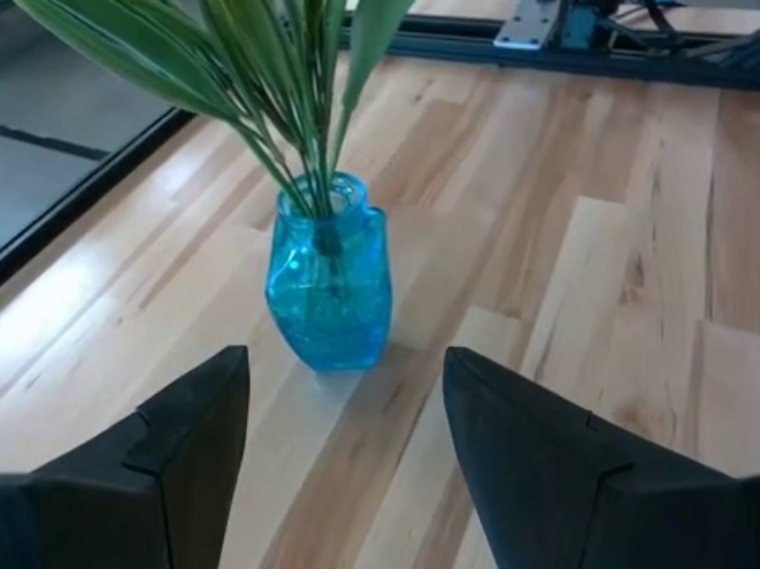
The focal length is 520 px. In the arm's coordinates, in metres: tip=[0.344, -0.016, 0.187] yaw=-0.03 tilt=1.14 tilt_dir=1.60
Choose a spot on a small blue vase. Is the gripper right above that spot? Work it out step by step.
Small blue vase: at (331, 287)
Where the gripper would land: below the picture
Gap right in the picture ≈ -0.011 m
Gap up in the picture ≈ 0.135 m
Picture right, in the arm's axes = (cos(yaw), sin(yaw)) = (cos(-0.03), sin(-0.03)) = (1.000, -0.030)
Picture up, in the arm's axes = (-sin(yaw), cos(yaw)) = (0.030, 1.000)
Move = gap right · picture right + gap up · picture up = -0.011 · (1.000, -0.030) + 0.135 · (0.030, 1.000) = (-0.007, 0.135) m
Goal = tip + move = (0.344, -0.016) + (-0.007, 0.135) = (0.337, 0.119) m
Length of the move = √((-0.007)² + 0.135²) = 0.135 m
Lined up (within 0.02 m)? 0.135 ≥ 0.02, so no
